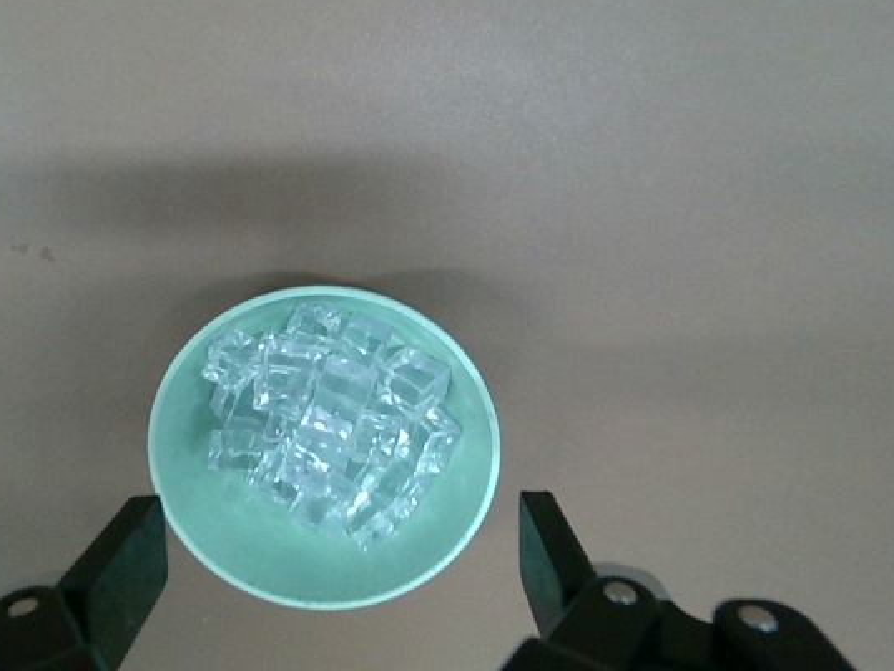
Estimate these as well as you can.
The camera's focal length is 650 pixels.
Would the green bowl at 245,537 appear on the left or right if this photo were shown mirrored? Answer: right
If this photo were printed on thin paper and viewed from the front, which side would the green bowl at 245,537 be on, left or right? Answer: left
